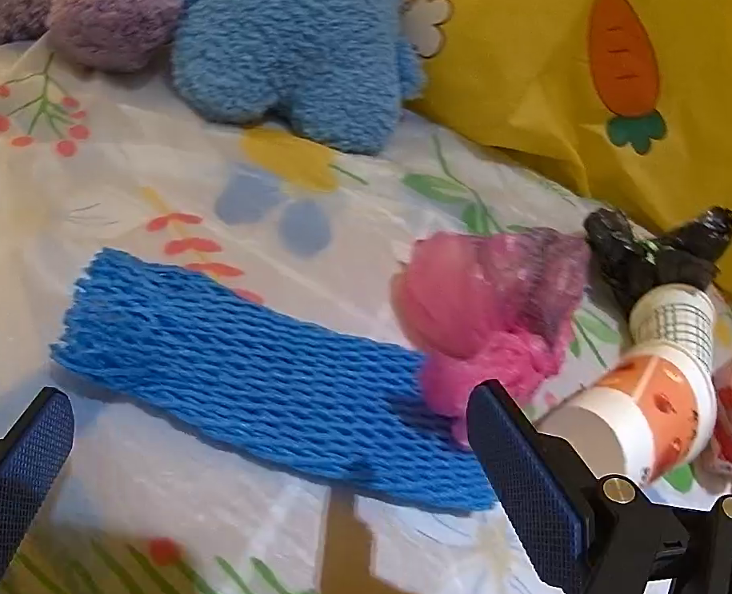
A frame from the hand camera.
The z-distance from the camera to pixel <382, 374> is 8 inches.
In this image, pixel <321, 492> is behind pixel <627, 500> by roughly 3 inches.
Ranking pixel <361, 363> and pixel <166, 567> by depth, the farther comes out as pixel <361, 363>.
